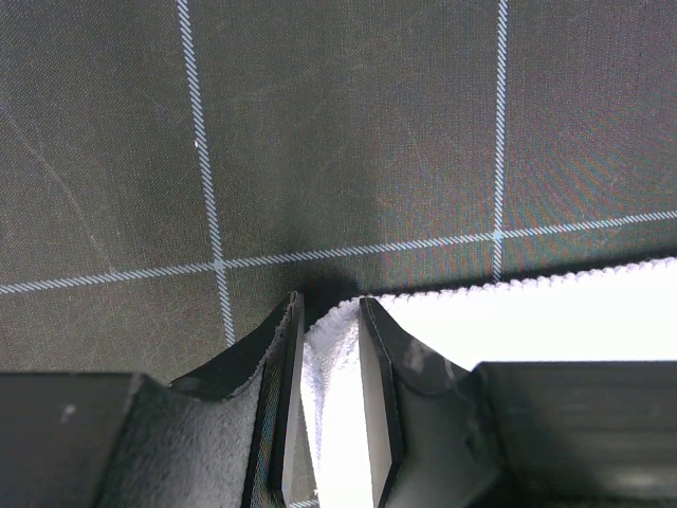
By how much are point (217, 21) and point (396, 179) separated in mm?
76

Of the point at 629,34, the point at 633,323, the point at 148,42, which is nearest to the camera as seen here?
the point at 148,42

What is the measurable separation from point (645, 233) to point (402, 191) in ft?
0.345

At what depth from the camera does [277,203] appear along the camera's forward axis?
143 mm

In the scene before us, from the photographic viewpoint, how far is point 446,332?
0.160 meters

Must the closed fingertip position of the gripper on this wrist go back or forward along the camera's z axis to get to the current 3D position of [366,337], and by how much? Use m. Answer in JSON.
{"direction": "back", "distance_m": 0.039}

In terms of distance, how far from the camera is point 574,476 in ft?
0.097

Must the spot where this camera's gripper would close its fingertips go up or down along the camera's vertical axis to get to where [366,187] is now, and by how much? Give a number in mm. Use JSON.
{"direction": "up", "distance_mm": 42}

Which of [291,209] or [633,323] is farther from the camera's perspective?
[633,323]

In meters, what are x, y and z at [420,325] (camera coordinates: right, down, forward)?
(0.031, 0.026, 0.158)

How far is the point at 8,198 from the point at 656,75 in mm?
228

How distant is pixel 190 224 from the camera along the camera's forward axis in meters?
0.141

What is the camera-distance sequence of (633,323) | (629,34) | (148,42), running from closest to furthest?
(148,42)
(629,34)
(633,323)

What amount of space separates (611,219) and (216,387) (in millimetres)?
163

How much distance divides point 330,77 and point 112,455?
129mm

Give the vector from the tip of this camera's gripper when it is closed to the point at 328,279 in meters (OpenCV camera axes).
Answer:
(-0.001, -0.010, 0.003)

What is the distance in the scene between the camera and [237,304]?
0.492 ft

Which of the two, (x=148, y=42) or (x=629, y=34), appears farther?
(x=629, y=34)

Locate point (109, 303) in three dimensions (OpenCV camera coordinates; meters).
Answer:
(-0.080, 0.016, 0.143)

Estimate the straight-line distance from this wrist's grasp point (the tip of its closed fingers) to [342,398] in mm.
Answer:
39

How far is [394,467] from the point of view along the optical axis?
0.069m

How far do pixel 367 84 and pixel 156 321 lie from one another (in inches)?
4.33

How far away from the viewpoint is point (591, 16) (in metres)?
0.143

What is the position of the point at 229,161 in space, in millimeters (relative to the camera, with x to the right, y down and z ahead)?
(-37, -31, 138)

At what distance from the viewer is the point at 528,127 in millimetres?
150

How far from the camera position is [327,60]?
0.135 m

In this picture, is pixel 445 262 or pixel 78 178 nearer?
pixel 78 178
